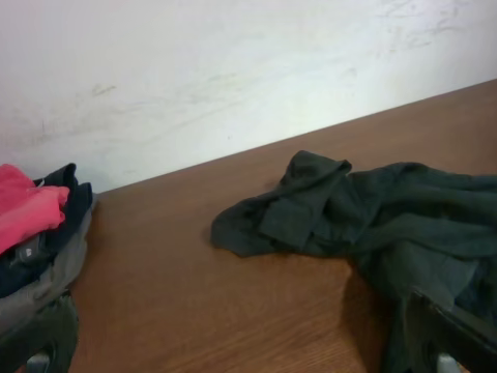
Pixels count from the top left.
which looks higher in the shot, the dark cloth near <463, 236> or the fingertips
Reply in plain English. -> The dark cloth near <463, 236> is higher in the shot.
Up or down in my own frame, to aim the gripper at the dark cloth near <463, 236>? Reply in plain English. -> You'd move down.
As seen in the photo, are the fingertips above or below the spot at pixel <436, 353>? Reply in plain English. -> In the photo, the fingertips are above the spot at pixel <436, 353>.
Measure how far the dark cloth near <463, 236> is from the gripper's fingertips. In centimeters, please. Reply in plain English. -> About 28.9 centimetres from the dark cloth near <463, 236>.
